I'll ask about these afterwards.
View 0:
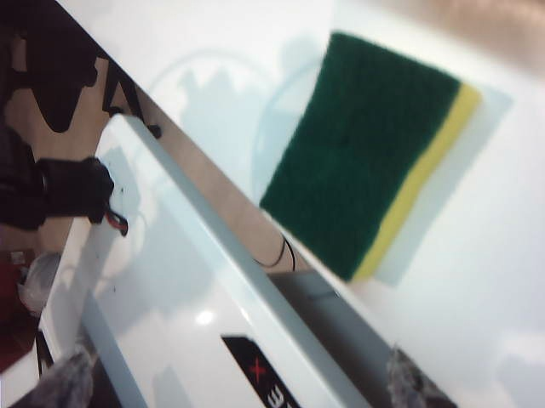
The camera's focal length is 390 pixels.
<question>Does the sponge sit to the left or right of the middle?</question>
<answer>Right</answer>
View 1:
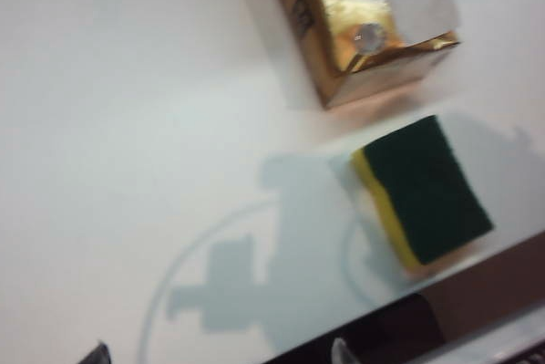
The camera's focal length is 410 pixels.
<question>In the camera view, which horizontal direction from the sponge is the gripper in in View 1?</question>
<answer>Left</answer>
